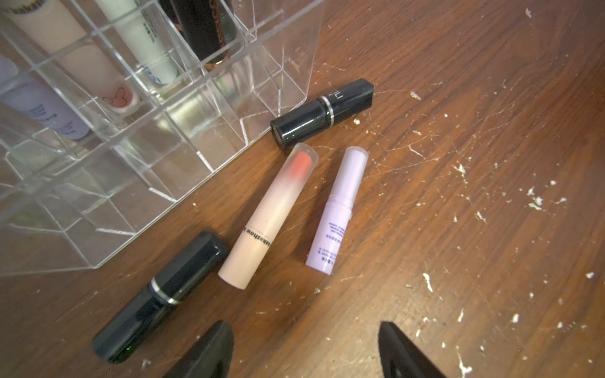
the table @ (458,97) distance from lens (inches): 7.5
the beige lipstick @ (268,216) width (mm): 19
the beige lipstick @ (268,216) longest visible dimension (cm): 9.4
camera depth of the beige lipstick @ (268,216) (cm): 12.9
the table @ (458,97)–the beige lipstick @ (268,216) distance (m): 0.196
